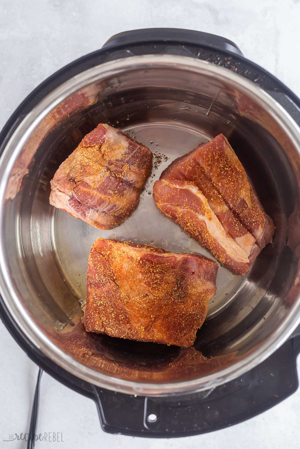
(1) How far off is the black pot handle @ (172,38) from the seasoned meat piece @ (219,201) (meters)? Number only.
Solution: 0.144
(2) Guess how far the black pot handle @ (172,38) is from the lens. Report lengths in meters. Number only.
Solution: 0.312
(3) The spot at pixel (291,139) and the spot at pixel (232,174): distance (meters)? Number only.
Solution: 0.063
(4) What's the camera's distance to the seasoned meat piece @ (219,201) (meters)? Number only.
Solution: 0.366
